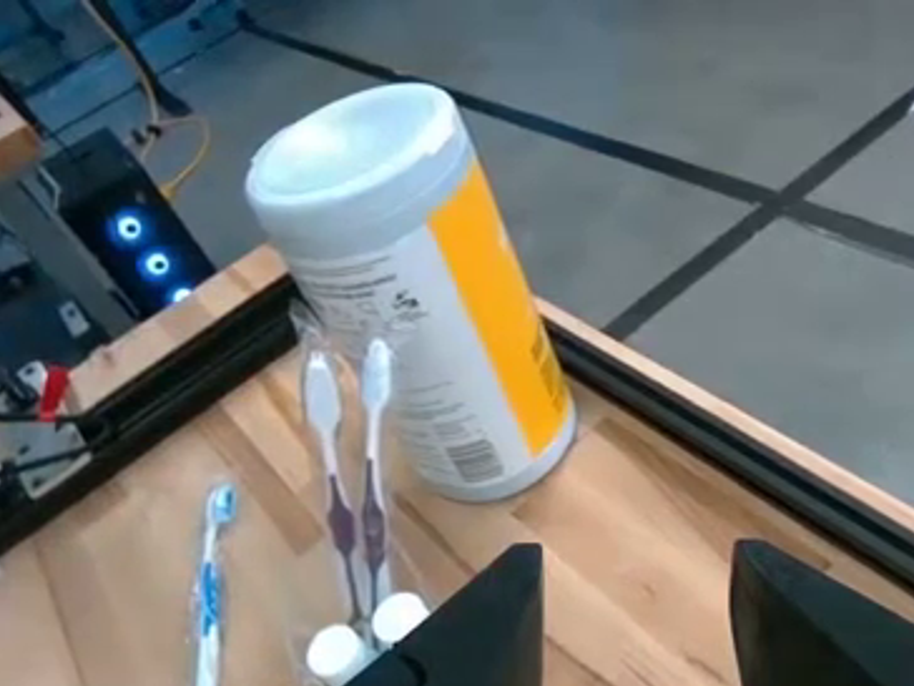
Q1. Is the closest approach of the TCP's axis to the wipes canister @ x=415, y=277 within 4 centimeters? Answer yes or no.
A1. No.

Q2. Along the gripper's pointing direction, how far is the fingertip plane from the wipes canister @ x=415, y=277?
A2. 28.2 centimeters.

